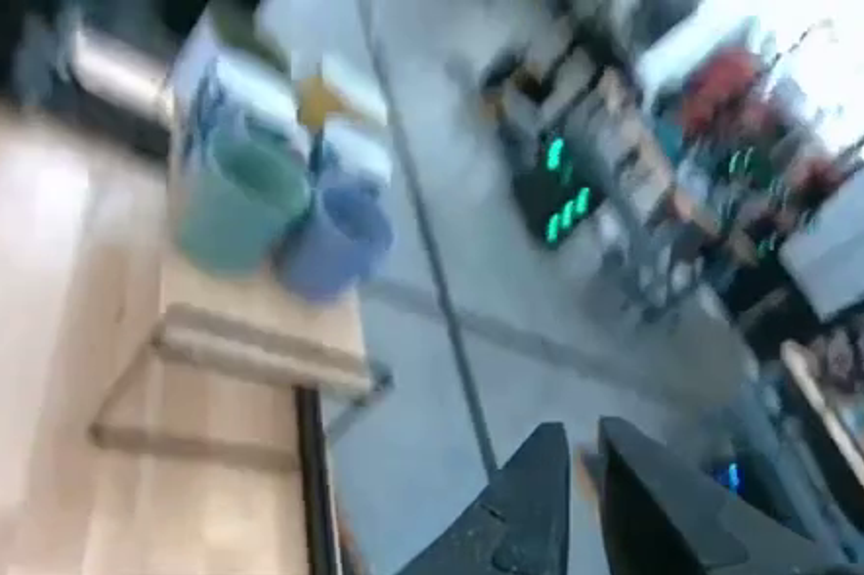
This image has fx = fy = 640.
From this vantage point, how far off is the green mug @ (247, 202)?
20.1 in

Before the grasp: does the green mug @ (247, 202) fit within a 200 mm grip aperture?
yep

